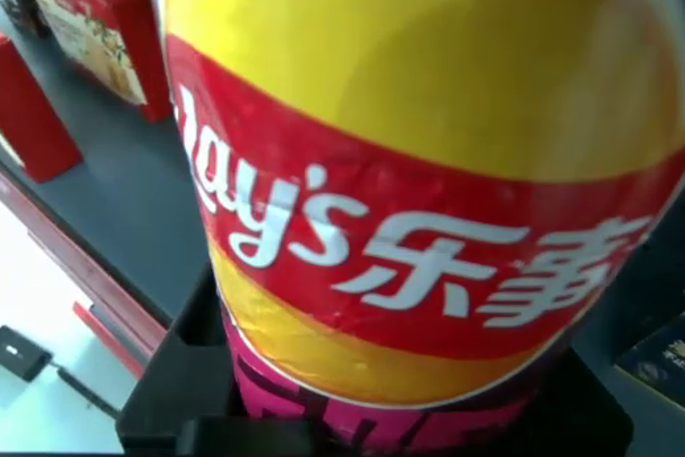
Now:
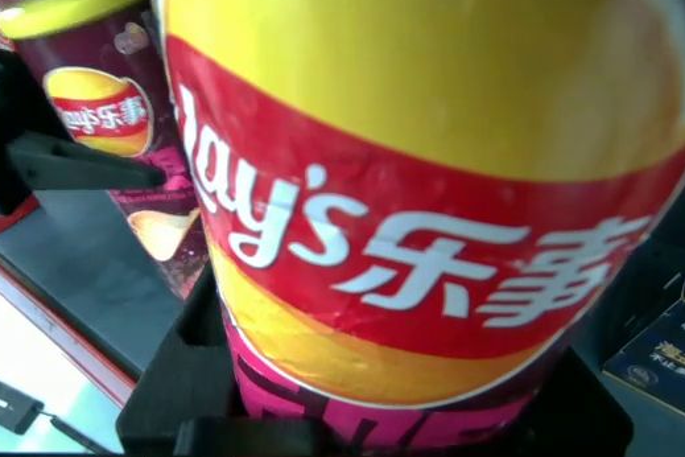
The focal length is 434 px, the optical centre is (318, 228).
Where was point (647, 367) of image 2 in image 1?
[658, 364]
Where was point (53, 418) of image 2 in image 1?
[60, 369]
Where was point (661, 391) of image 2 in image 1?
[669, 388]
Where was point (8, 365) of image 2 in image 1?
[20, 314]
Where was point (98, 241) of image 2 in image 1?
[136, 198]
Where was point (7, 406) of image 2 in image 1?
[17, 353]
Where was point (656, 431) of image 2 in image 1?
[659, 425]
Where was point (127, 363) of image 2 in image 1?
[161, 315]
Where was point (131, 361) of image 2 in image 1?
[165, 313]
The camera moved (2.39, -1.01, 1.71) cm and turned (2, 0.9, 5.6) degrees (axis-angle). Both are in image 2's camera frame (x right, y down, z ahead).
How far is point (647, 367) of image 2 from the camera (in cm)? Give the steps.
Same point in image 1: (658, 364)
Lens distortion: small
With the camera's turn undone = (658, 364) rotated by (-2, -0.9, -5.6) degrees = (663, 345)
Shift in y = 345 - 367 = -22 px
Pixels from centre = 345 - 228 = 117 px
Depth = (focal length · move down - pixels from centre · move ahead) / shift = (434 · (-1.01) - 117 · 1.71) / (-22) = (-438.34 - 200.07) / (-22) = -638.41 / (-22) = 29.0 cm
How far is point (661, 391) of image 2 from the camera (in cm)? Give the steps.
Same point in image 1: (669, 388)
Lens distortion: small
With the camera's turn undone = (669, 388) rotated by (-2, -0.9, -5.6) degrees = (677, 368)
Shift in y = 368 - 391 = -23 px
Pixels from centre = 368 - 228 = 140 px
Depth = (focal length · move down - pixels from centre · move ahead) / shift = (434 · (-1.01) - 140 · 1.71) / (-23) = (-438.34 - 239.4) / (-23) = -677.74 / (-23) = 29.5 cm
